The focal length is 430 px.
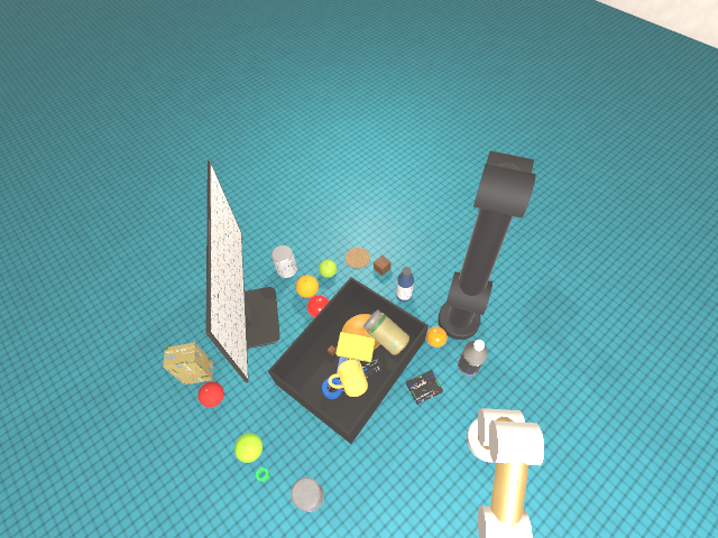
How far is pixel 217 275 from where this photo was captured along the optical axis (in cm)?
108.1

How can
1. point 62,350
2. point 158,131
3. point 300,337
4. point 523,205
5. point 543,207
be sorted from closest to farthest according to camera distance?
point 523,205, point 300,337, point 62,350, point 543,207, point 158,131

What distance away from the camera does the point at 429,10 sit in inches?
100.02

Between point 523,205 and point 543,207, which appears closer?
point 523,205

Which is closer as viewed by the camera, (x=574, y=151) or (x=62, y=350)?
(x=62, y=350)

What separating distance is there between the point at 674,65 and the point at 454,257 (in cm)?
169.2

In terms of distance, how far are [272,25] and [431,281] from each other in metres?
1.936

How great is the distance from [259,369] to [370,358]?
1.231ft

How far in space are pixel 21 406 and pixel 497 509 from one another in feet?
4.671

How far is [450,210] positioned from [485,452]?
35.75 inches

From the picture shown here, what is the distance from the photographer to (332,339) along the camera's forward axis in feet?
4.667

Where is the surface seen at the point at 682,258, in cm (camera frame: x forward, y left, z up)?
(154.8, -117.1, 3.9)

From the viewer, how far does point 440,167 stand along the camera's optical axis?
6.028 feet

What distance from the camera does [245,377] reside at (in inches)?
46.79

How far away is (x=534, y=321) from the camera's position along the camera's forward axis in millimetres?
1435

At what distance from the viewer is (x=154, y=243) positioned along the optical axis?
1669 millimetres

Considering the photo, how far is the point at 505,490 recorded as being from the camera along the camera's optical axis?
0.957 metres

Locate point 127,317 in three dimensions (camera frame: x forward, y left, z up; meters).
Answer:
(1.497, 0.811, -0.171)

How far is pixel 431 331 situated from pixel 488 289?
0.244m

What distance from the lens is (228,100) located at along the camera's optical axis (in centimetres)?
214.2

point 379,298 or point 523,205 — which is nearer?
point 523,205

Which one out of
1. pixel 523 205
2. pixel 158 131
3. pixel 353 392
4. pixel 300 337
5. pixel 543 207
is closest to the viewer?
pixel 523 205

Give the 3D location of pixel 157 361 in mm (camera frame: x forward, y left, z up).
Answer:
(1405, 661, -304)
